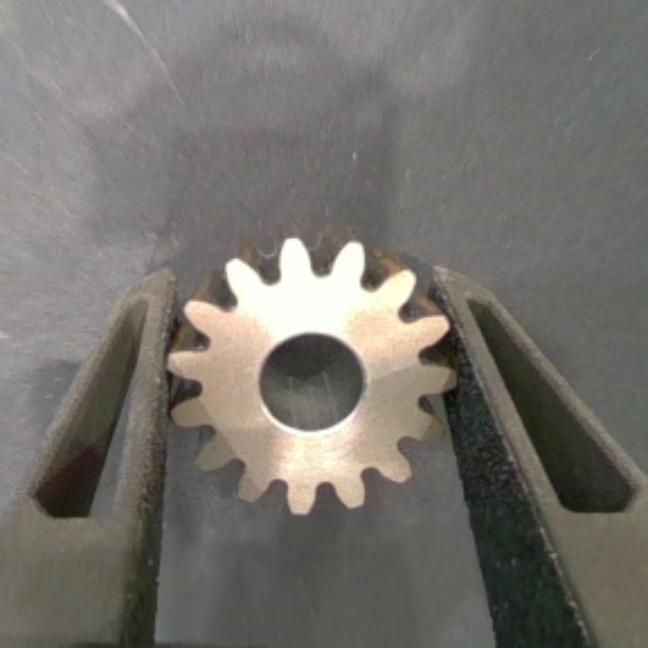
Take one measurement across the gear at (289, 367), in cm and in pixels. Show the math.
Physical size: about 3.6 cm
Opposite edges: (180, 335), (420, 405)
Apparent size = sqrt((420 - 180)^2 + (405 - 335)^2) = 250 px
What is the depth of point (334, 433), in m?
0.106
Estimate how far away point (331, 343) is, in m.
0.118
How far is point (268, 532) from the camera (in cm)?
16.5
